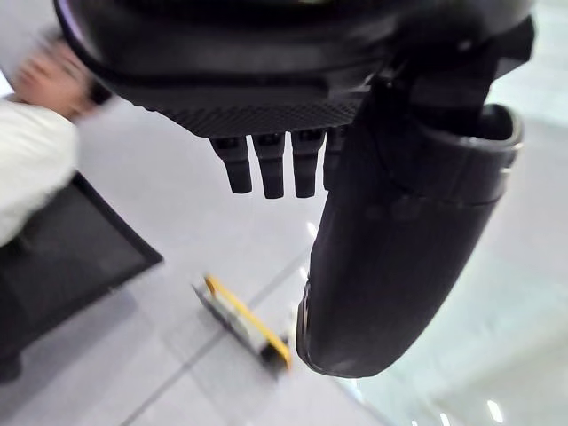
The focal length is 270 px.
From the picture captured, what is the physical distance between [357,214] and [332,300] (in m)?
0.024

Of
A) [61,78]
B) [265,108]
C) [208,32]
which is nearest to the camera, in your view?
[208,32]

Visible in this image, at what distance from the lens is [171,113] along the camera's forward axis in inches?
2.51

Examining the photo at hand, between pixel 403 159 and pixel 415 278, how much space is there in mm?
26

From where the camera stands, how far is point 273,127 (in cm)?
8.2

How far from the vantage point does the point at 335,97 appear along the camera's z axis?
2.39 inches

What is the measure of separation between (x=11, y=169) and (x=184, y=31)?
784 mm

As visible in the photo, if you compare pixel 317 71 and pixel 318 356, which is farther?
pixel 318 356

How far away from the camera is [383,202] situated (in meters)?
0.051

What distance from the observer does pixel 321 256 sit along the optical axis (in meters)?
0.065

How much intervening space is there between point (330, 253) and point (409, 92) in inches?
1.40

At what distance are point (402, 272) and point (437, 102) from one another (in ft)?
0.110

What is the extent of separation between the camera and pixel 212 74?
5.2cm

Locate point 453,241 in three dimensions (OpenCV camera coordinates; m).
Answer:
(0.031, 0.004, 0.053)

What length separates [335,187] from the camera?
0.195 ft

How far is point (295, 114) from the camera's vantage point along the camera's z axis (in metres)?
0.074

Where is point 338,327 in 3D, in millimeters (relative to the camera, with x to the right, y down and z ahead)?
(10, 26, 68)

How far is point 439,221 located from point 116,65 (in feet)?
0.212

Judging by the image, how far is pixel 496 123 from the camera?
1.86 inches

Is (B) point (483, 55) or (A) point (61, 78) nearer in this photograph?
(B) point (483, 55)

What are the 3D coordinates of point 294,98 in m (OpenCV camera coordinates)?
(-0.001, -0.028, 0.060)

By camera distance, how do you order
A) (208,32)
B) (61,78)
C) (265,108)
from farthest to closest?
(61,78), (265,108), (208,32)
